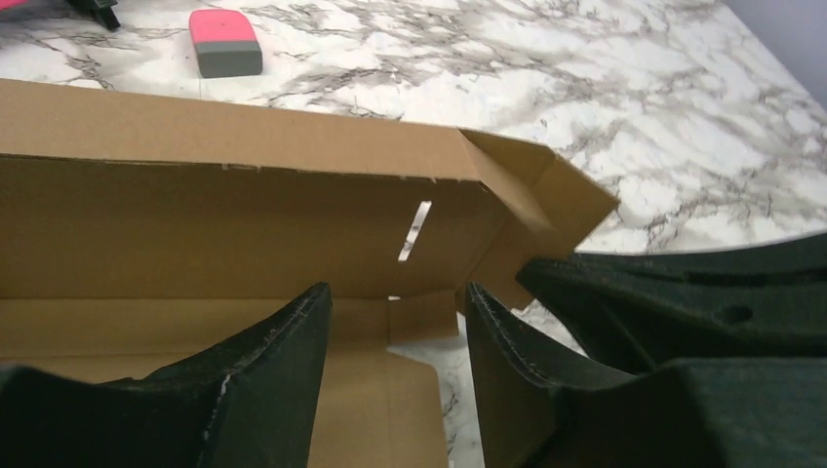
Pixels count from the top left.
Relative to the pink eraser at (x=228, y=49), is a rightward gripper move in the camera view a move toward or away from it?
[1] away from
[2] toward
1
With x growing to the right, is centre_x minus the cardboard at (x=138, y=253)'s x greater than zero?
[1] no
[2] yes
2
